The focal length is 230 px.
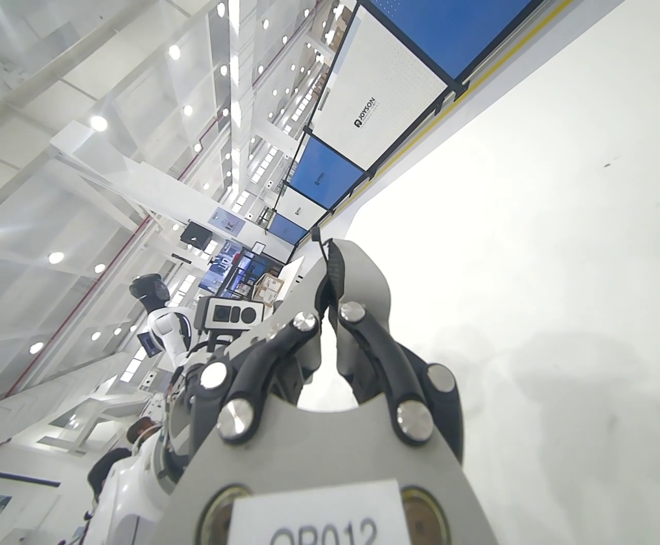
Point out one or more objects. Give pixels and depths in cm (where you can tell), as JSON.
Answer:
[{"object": "zip tie", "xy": [314, 238]}, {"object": "table", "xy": [541, 233], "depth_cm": 19.6}]

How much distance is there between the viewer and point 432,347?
9.25 inches

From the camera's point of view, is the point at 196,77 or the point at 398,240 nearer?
the point at 398,240

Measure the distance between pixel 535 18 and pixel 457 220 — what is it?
205.5 centimetres

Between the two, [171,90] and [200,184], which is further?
[200,184]

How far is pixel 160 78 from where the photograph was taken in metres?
3.515

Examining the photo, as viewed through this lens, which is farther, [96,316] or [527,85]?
[96,316]

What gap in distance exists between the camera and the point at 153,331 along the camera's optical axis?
1.232m

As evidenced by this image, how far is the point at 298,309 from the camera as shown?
0.311 ft

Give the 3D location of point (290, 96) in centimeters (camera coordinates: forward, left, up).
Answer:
(546.9, 135.4, 379.0)

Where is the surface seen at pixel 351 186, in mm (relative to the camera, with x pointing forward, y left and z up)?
(3305, -58, 984)

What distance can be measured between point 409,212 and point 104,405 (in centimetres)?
594.2

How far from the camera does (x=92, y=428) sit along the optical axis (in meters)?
3.566

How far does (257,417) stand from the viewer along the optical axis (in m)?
0.058

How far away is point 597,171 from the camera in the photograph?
181 millimetres

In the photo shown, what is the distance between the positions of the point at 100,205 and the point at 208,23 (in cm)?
331.8

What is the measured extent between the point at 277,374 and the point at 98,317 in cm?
639.4

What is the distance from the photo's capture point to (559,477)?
0.123m
